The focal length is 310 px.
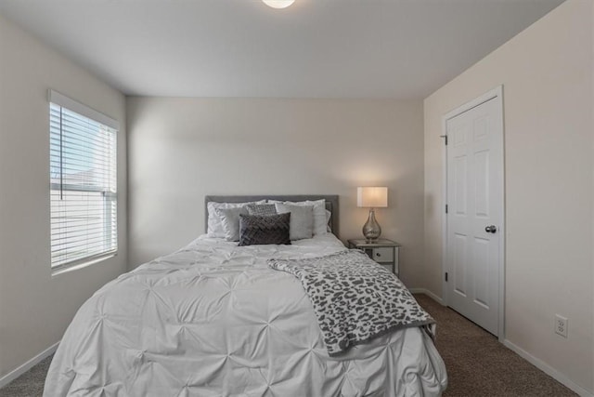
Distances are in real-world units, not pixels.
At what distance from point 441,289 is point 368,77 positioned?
2458 millimetres

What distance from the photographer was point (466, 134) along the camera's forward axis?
303 centimetres

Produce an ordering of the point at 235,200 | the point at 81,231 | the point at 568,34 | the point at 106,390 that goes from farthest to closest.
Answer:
the point at 235,200, the point at 81,231, the point at 568,34, the point at 106,390

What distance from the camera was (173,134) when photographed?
3.75m

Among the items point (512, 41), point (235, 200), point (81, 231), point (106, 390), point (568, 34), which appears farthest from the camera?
point (235, 200)

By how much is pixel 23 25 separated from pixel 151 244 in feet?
7.79

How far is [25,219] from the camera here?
2236mm

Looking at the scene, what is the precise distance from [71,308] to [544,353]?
147 inches

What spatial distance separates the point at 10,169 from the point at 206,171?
6.12 feet

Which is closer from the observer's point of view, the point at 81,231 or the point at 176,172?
the point at 81,231

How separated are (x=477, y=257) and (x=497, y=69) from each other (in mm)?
1646

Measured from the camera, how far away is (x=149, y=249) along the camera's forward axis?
3734mm

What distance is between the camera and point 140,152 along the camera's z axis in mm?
3734

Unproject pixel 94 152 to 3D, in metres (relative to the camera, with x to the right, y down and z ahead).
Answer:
(-2.06, -0.46, 3.12)

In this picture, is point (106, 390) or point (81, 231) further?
point (81, 231)

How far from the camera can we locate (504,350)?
241cm

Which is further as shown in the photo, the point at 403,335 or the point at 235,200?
the point at 235,200

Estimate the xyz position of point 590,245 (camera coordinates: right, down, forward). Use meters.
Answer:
(1.74, 0.28, 1.82)

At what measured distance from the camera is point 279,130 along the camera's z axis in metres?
3.81

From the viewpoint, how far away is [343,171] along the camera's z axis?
384 centimetres

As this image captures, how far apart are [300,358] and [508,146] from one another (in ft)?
7.46

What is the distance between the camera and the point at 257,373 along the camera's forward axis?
1.48m

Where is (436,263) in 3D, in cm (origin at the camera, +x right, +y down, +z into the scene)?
(163, 76, 359)
